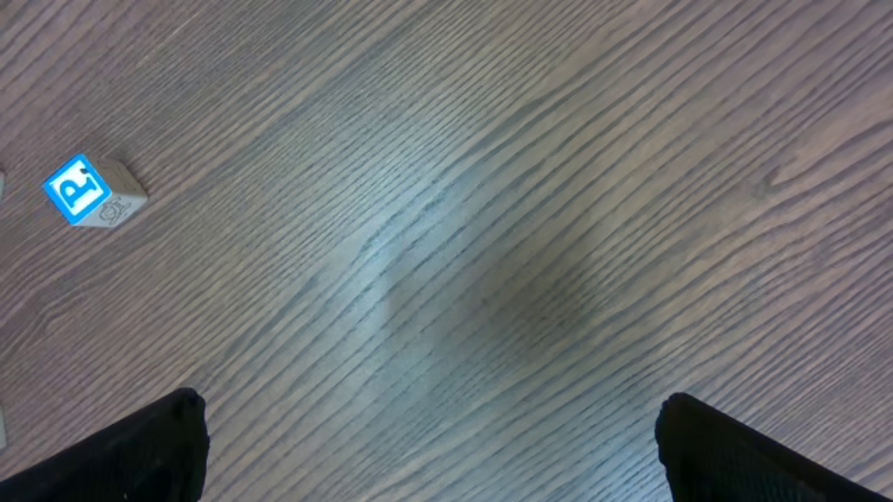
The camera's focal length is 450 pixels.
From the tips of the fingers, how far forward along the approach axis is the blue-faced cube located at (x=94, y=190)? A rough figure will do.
Approx. 17 cm.
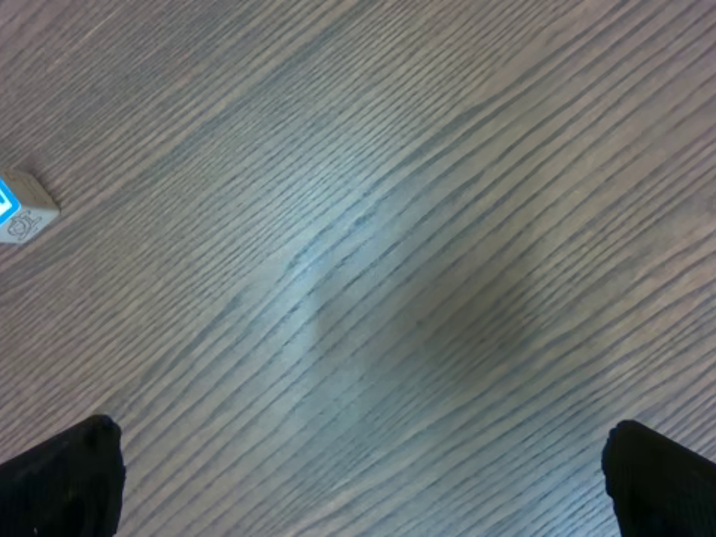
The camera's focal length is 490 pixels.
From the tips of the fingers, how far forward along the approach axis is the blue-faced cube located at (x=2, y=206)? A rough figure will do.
Approx. 17 cm.
